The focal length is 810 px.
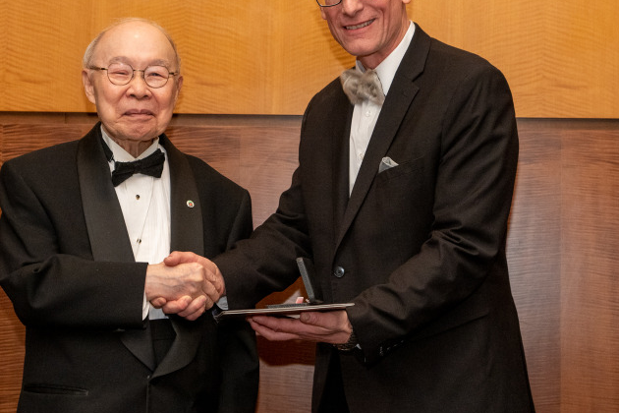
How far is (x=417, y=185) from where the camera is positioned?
2.42m

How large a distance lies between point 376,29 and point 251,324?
3.38 ft

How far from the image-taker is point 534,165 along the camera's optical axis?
10.7 feet

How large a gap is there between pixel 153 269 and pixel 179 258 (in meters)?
0.08

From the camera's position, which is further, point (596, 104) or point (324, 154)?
point (596, 104)

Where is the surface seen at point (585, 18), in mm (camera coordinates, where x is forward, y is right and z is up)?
(3242, 1119, 764)

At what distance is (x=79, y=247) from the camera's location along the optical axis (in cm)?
254

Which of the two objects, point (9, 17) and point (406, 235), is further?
point (9, 17)

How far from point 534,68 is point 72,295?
2.01 meters

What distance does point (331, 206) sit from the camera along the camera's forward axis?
264 centimetres

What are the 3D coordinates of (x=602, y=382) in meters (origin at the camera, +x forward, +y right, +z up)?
(3.22, 1.16, -0.69)

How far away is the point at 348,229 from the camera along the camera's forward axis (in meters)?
2.48

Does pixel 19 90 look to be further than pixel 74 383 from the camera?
Yes

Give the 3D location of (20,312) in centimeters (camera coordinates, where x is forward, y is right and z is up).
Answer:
(247, -88, -32)

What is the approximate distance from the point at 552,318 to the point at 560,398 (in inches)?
12.4

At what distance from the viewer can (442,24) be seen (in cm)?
328

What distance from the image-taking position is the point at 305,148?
9.30ft

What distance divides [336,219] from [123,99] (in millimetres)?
798

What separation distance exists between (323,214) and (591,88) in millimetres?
1351

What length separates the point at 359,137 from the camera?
2.67 meters

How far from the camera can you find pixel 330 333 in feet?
7.61
